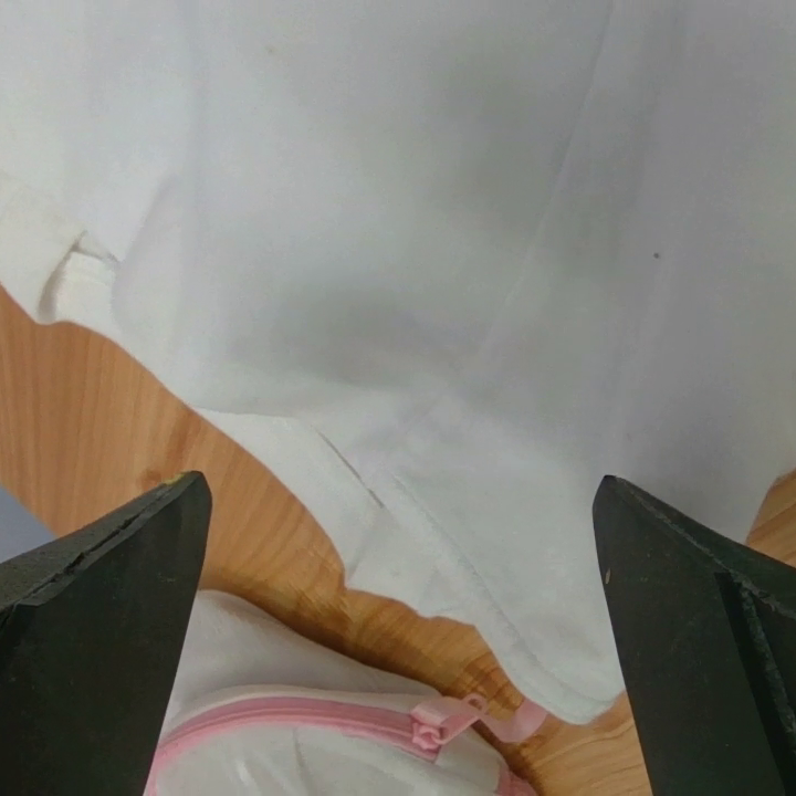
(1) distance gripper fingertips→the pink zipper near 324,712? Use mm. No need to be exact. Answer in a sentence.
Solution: I'd put it at 123 millimeters.
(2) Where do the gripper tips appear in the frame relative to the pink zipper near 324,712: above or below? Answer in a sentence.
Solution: The gripper tips appear above the pink zipper near 324,712 in the frame.
